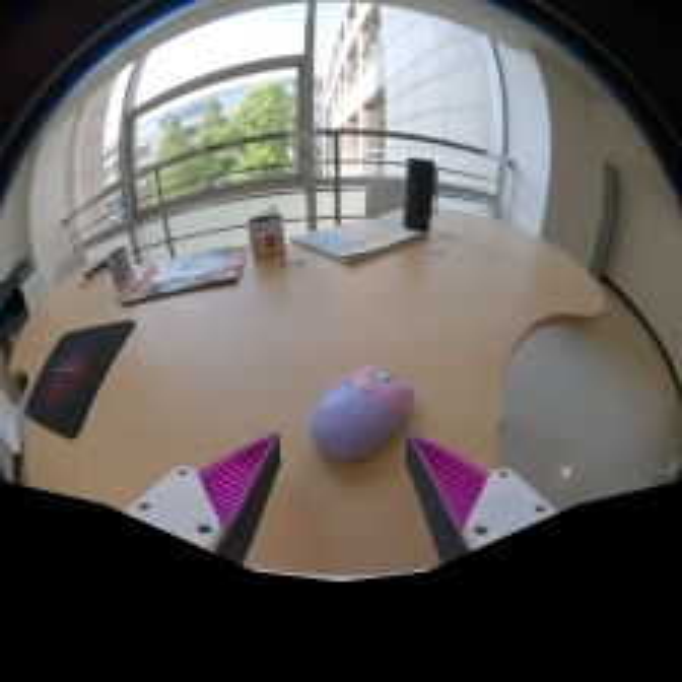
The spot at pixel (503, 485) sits 0.084 m from the camera.
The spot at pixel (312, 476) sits 0.190 m from the camera.
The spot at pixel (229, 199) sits 1.575 m from the camera.
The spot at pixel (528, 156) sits 1.189 m from the camera.
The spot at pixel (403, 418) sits 0.232 m from the camera.
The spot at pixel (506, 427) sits 1.160 m from the camera.
